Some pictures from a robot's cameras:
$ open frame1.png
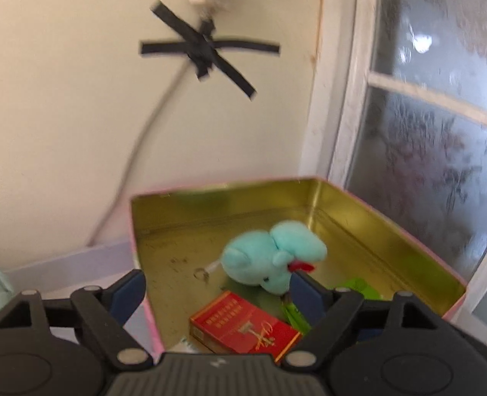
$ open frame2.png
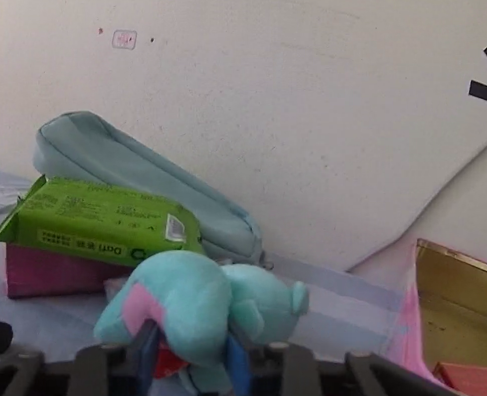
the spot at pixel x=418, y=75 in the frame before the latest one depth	383 mm.
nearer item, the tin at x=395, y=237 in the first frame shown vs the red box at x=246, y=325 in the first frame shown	The red box.
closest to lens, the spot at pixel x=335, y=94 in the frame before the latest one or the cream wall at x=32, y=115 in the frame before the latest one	The cream wall at x=32, y=115 in the frame before the latest one.
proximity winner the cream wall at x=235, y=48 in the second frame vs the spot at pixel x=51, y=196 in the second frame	The spot at pixel x=51, y=196 in the second frame.
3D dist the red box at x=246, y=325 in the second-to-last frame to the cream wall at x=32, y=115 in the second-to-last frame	302 mm.
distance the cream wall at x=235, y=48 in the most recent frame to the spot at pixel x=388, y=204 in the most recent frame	239 mm.
